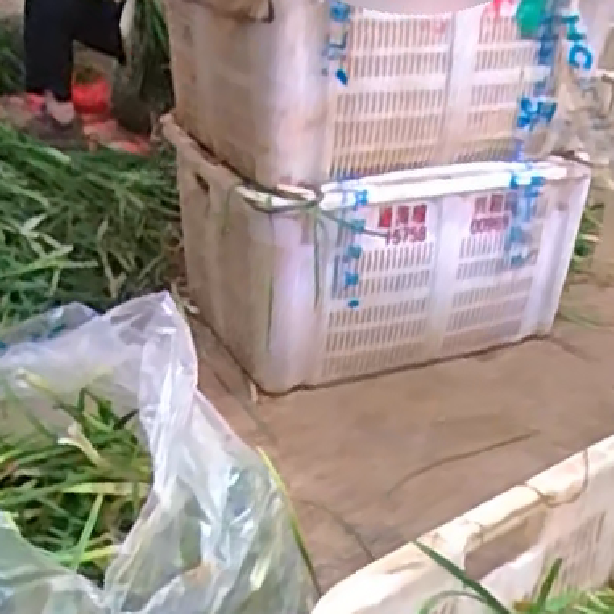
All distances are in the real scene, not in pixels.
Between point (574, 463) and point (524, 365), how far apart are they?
1.013 metres

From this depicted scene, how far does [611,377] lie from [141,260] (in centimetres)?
104.2

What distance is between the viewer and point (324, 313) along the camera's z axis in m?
1.594

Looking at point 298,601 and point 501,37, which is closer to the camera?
point 298,601

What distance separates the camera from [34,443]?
904mm

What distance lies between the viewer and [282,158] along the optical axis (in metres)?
1.426

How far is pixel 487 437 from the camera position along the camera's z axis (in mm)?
1566

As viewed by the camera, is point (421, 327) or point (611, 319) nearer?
point (421, 327)

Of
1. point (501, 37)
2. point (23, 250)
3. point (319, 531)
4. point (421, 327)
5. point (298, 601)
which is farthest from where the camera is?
point (23, 250)

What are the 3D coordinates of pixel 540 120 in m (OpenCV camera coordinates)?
(0.391, -0.313, 1.579)

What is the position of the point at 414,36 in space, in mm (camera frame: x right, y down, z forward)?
(161, -402, 1412)

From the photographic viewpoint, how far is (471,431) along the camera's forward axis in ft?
5.209

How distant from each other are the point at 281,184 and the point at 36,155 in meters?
0.896

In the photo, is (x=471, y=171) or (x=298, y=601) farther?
(x=471, y=171)

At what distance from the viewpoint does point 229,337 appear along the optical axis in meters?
1.752

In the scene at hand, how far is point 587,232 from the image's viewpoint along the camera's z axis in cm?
230.5

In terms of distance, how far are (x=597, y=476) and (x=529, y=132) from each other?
863mm

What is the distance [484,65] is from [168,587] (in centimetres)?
110.4

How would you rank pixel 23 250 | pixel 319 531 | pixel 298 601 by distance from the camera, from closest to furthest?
1. pixel 298 601
2. pixel 319 531
3. pixel 23 250

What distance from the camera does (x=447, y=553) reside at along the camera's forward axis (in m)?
0.739

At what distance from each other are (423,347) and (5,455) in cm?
99.2

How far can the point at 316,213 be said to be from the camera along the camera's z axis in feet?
4.738

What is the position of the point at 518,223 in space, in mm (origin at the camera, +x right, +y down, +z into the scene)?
(371, -147, 1661)
